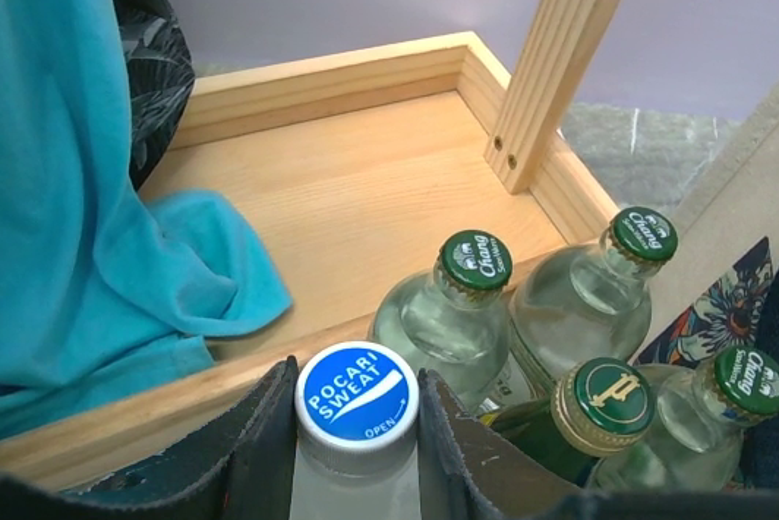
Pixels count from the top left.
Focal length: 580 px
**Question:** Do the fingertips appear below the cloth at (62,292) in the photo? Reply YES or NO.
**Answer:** YES.

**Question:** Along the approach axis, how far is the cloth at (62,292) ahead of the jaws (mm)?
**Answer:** 116 mm.

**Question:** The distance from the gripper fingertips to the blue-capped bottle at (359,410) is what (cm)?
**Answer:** 2 cm.

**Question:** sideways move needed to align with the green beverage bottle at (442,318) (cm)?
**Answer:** Right: 3 cm.

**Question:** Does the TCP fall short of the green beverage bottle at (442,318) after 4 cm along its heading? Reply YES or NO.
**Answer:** YES.

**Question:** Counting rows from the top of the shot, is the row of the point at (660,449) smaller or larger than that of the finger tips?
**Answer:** Larger.

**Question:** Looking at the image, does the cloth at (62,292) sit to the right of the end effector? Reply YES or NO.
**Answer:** NO.

